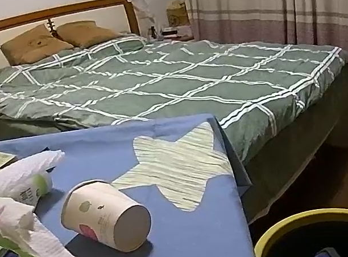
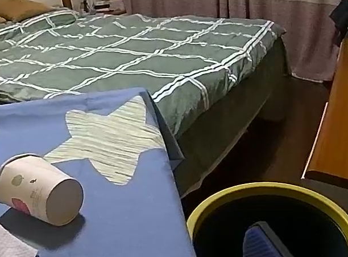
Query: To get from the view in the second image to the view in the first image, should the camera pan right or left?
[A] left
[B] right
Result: A
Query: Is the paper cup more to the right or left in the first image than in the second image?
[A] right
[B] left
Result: A
